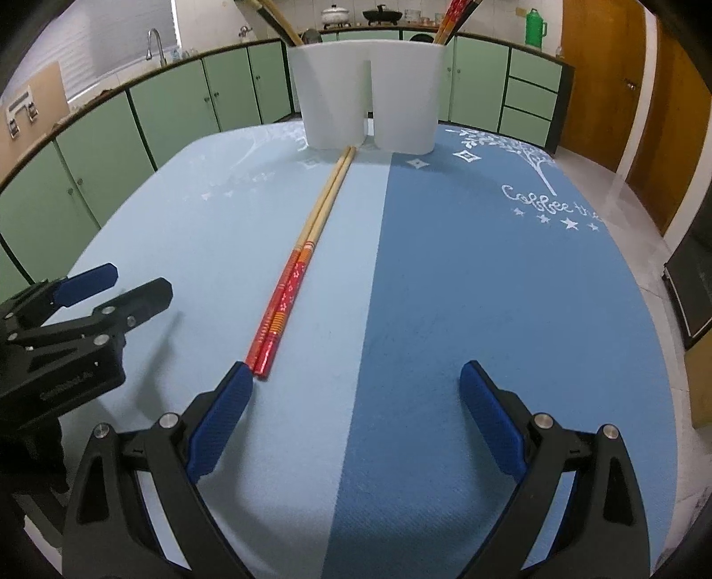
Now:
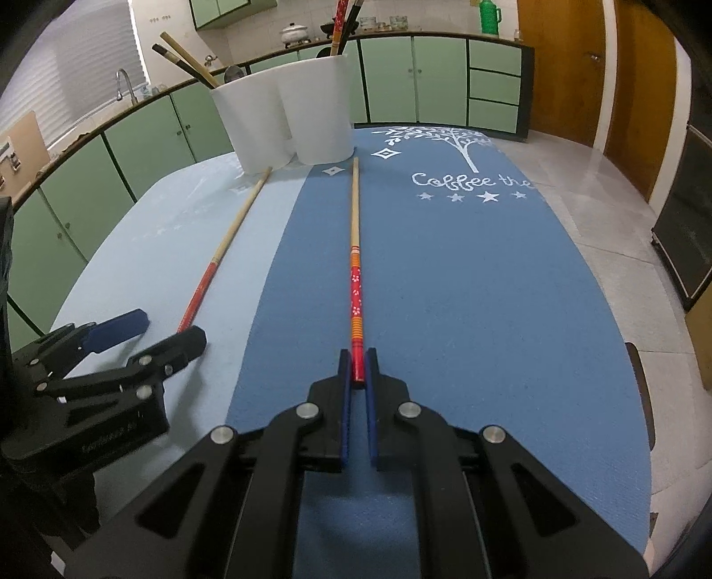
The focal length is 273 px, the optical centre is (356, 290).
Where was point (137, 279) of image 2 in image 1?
[177, 250]
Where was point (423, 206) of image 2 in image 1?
[519, 222]
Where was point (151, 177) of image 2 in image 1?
[174, 141]
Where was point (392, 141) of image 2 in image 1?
[469, 144]
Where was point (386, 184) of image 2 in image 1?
[479, 190]
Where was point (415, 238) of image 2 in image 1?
[521, 256]
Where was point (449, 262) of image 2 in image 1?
[552, 286]
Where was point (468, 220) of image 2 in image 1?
[559, 245]
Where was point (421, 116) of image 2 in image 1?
[453, 115]
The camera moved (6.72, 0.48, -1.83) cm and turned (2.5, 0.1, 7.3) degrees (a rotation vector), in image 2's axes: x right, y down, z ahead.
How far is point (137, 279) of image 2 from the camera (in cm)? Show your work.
Match in image 1: (177, 250)
Lens distortion: too large to triangulate
Depth by eye ≈ 19.9 cm
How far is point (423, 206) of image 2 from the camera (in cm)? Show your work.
Match in image 1: (519, 222)
Lens distortion: too large to triangulate
Depth by eye ≈ 20.1 cm
